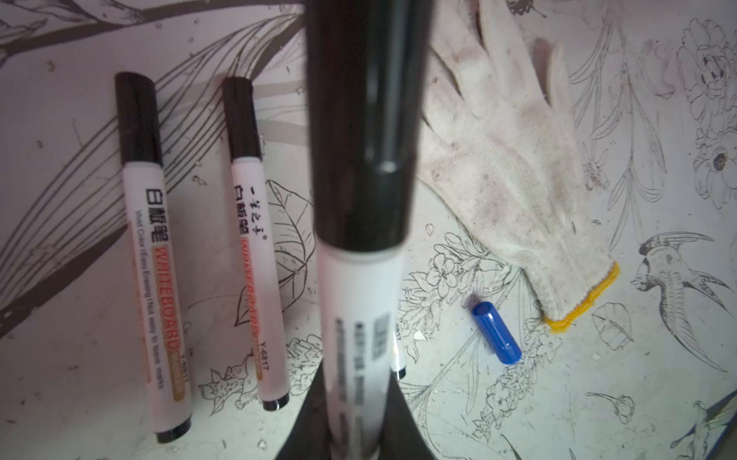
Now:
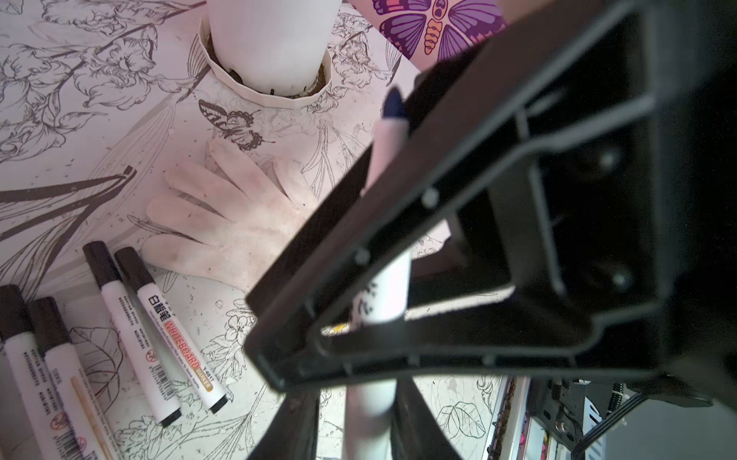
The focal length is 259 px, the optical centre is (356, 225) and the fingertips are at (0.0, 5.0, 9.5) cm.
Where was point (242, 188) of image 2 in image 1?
[498, 69]
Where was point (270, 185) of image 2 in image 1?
[534, 81]
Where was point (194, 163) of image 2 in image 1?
[448, 3]
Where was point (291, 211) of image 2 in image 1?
[556, 138]
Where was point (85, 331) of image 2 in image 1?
[281, 190]
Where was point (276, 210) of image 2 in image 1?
[533, 127]
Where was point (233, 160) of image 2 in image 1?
[497, 18]
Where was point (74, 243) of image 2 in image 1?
[287, 57]
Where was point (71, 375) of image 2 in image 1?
[269, 241]
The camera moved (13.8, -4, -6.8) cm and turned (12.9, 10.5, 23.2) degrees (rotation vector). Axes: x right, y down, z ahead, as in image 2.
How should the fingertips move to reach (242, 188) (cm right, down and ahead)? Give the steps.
In image 1: (498, 69)
Lens distortion: small
Corrected for the turn = (498, 69) rotated by (-12.9, -10.5, -23.2) degrees = (382, 118)
Disparity in x = 382 − 242 = 140 px
Pixels from centre = 382 − 356 = 26 px
Depth = (focal length × move right − pixels from centre × move ahead) / disparity = (259 × 13.8 − 26 × (-6.8)) / 140 = (3574.2 − (-176.8)) / 140 = 3751 / 140 = 26.8 cm
Right of the camera ≈ -11.7 cm
Down from the camera ≈ -3.6 cm
Offset = (right, down, depth) − fingertips = (-11.7, -3.6, 26.8) − (0.0, 5.0, 9.5) = (-11.7, -8.6, 17.3) cm
Between the fingers? no
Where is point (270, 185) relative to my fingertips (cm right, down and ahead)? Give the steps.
In image 1: (534, 81)
Lens distortion: small
Corrected for the turn = (534, 81) rotated by (-12.9, -10.5, -23.2) degrees = (412, 118)
Disparity in x = 412 − 270 = 142 px
Pixels from centre = 412 − 356 = 56 px
Depth = (focal length × move right − pixels from centre × move ahead) / disparity = (259 × 13.8 − 56 × (-6.8)) / 142 = (3574.2 − (-380.8)) / 142 = 3955 / 142 = 27.9 cm
Right of the camera ≈ -9.2 cm
Down from the camera ≈ -4.0 cm
Offset = (right, down, depth) − fingertips = (-9.2, -4.0, 27.9) − (0.0, 5.0, 9.5) = (-9.2, -9.0, 18.4) cm
Between the fingers? no
